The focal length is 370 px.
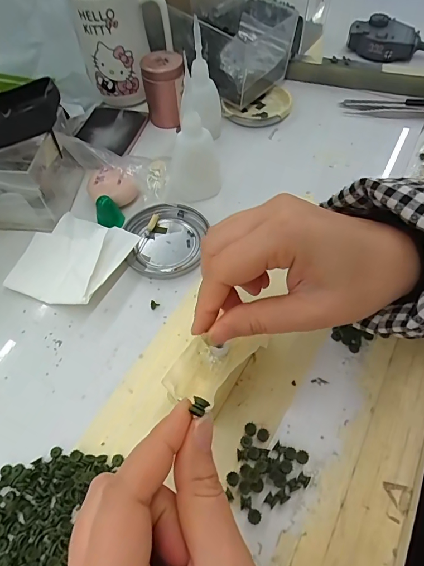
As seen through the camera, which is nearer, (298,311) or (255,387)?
(298,311)

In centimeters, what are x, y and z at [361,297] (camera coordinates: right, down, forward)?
(7.6, 0.8, 18.8)

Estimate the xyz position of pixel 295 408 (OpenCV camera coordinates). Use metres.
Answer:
(0.057, 0.085, 0.250)

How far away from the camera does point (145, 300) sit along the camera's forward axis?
0.982 ft

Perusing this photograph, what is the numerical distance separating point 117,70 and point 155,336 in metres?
0.310

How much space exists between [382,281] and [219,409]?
0.135 meters

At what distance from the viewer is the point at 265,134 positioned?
41.3 centimetres

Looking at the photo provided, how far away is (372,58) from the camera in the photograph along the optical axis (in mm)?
486

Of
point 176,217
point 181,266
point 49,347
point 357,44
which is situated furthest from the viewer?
point 357,44

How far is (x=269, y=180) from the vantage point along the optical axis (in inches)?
15.61

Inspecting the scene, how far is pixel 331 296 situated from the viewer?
0.187 metres

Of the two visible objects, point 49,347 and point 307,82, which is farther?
point 307,82

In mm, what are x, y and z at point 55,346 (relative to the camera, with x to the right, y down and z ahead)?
(-120, 48, 281)

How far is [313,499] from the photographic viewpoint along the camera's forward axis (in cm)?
22.0

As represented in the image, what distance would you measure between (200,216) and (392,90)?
0.303 m

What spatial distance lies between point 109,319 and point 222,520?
18.6 centimetres

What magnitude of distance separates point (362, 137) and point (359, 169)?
2.01 inches

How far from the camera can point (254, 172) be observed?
0.401 m

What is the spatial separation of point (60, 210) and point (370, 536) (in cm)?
36.0

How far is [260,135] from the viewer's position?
16.24 inches

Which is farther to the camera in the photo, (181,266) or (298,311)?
(181,266)

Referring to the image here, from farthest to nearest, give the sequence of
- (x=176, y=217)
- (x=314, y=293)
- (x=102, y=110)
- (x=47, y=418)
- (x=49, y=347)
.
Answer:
(x=102, y=110) > (x=176, y=217) > (x=49, y=347) > (x=47, y=418) > (x=314, y=293)

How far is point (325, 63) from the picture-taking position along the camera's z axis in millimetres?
441
